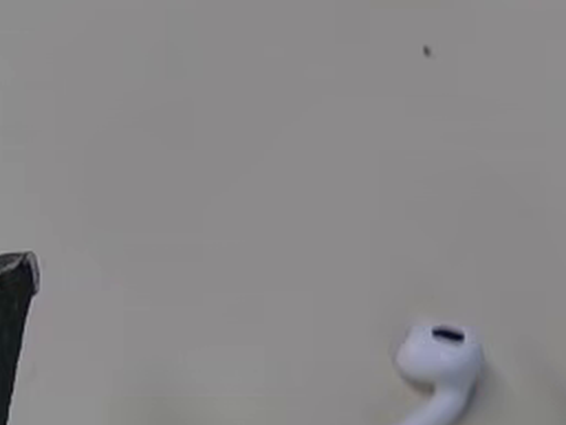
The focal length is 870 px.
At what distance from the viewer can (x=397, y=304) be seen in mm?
184

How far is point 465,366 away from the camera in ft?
0.554

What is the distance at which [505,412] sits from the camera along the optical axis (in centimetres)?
17.2

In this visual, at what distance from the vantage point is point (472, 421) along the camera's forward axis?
0.562 ft
